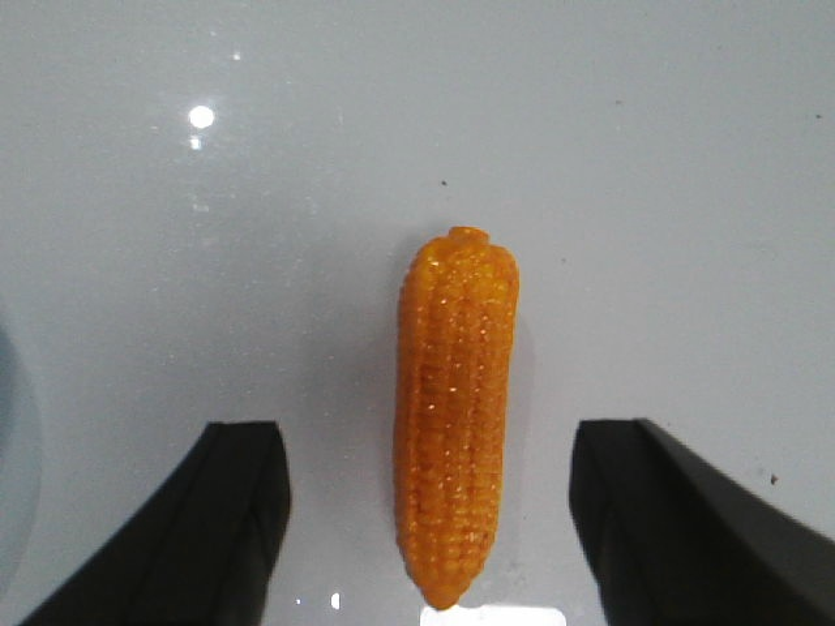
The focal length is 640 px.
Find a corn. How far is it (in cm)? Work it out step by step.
Position in the image: (459, 292)
Opposite edges: (396, 413), (504, 422)
Size in the image = sqrt((504 - 396)**2 + (422 - 413)**2) = 108 px
Actual size ~ 4.0 cm
Depth = focal length * actual size / size in the image = 640 * 4.0 / 108 = 23.7 cm
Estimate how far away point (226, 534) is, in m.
0.081
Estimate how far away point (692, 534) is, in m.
0.081
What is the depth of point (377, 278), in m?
0.280
